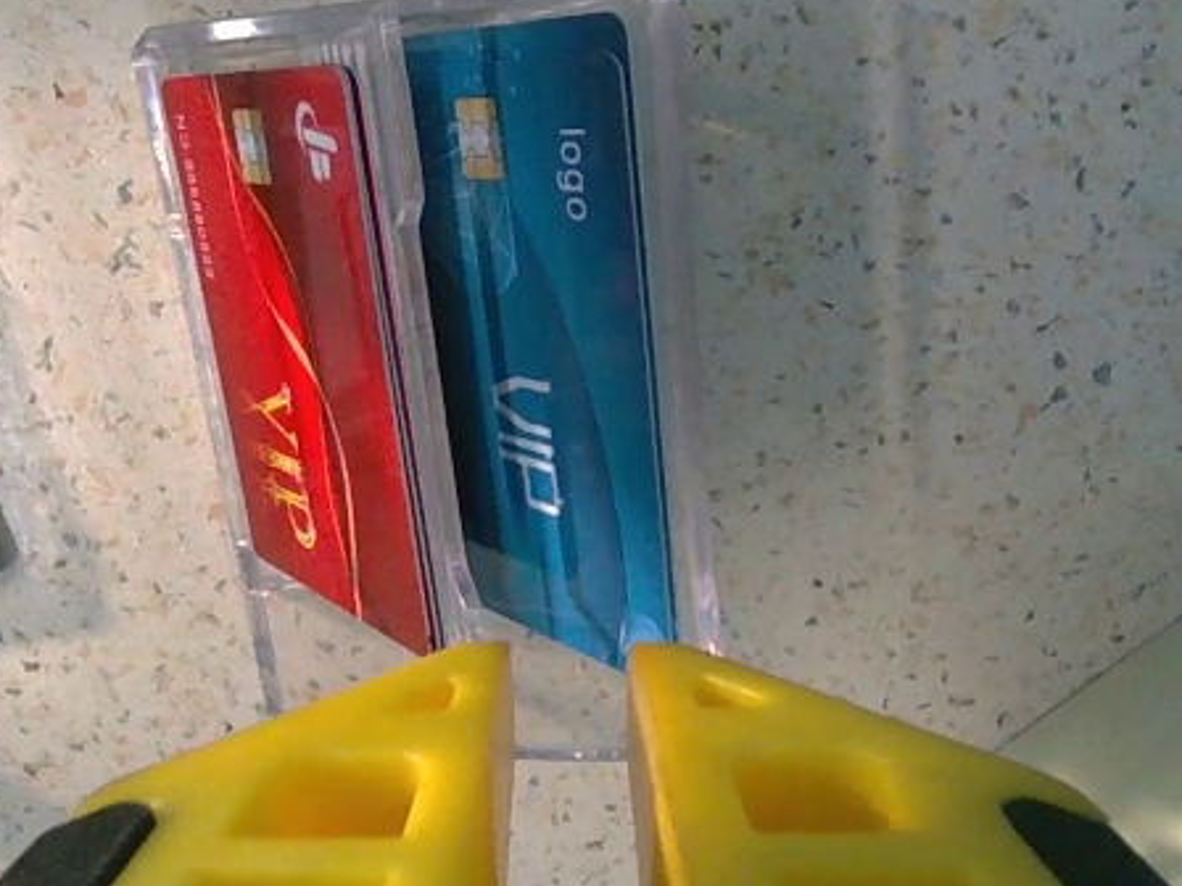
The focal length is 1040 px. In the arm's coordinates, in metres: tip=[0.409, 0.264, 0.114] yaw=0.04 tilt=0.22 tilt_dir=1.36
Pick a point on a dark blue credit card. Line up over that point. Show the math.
Dark blue credit card: at (526, 106)
Where the gripper would land: (547, 469)
Offset right in the image ≈ -0.002 m
Offset up in the image ≈ 0.050 m
Image right, in the arm's axes = (cos(yaw), sin(yaw)) = (cos(0.04), sin(0.04)) = (0.999, 0.040)
Image up, in the arm's axes = (-sin(yaw), cos(yaw)) = (-0.040, 0.999)
Move = offset right * image right + offset up * image up = -0.002 * (0.999, 0.040) + 0.050 * (-0.040, 0.999) = (-0.004, 0.050) m
New position = tip + move = (0.409, 0.264) + (-0.004, 0.050) = (0.405, 0.314) m
Length of the move = sqrt((-0.004)^2 + 0.050^2) = 0.050 m
Lined up to begin with (within 0.02 m)? 0.050 >= 0.02, so no
